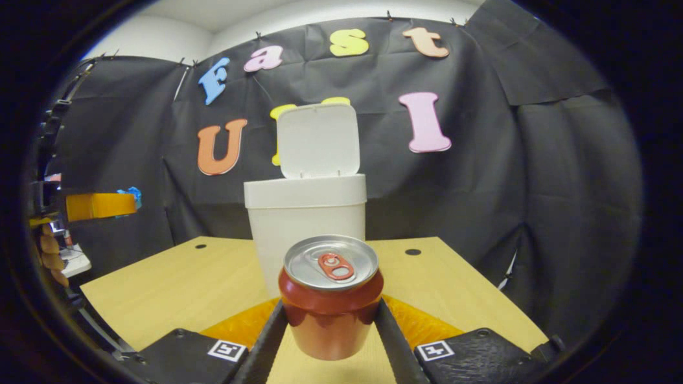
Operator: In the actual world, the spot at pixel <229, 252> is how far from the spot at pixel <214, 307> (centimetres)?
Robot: The distance is about 37 centimetres.
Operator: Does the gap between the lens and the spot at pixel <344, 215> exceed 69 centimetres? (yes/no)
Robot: No.
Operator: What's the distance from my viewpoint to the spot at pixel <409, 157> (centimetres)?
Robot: About 72 centimetres from the camera.
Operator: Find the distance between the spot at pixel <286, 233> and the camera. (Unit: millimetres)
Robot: About 302 millimetres from the camera.
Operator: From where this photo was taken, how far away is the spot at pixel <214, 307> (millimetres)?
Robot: The spot at pixel <214, 307> sits about 318 millimetres away.
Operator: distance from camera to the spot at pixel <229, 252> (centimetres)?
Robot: That's 66 centimetres.
